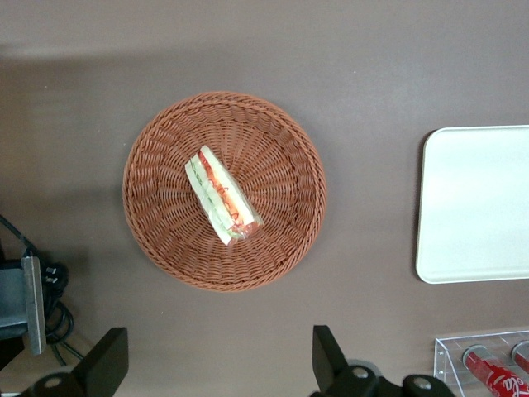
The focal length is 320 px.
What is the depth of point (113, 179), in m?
0.504
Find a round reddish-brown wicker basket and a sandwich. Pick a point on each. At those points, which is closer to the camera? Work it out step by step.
Round reddish-brown wicker basket: at (158, 240), depth ≈ 49.3 cm
Sandwich: at (222, 195), depth ≈ 41.9 cm
Comparison: 41.9 < 49.3
Closer to the camera: sandwich
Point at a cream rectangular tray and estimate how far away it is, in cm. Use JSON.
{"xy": [474, 208], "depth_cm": 53.8}
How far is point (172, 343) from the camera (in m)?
0.567
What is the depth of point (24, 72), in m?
0.467
